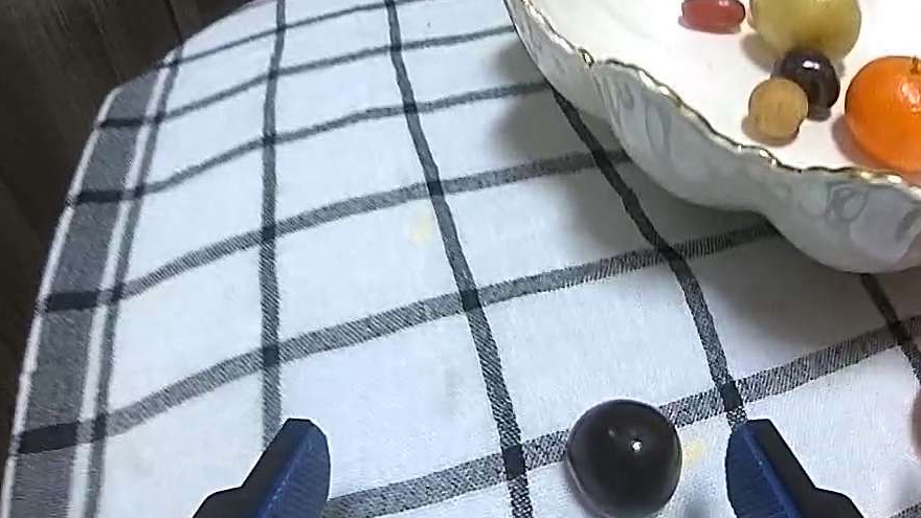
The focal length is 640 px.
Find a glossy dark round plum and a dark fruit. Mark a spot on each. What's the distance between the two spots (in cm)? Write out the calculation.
Glossy dark round plum: pixel (624, 460), depth ≈ 13.0 cm
Dark fruit: pixel (809, 68), depth ≈ 22.0 cm
Gap in the image plane ≈ 14.4 cm
Depth gap = 22.0 − 13.0 = 9.0 cm
Total distance = √(gap in the image plane² + depth gap²) = √(14.4² + 9.0²) = 17.0 cm
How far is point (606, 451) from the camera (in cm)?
13.2
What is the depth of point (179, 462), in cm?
15.0
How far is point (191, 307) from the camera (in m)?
0.186
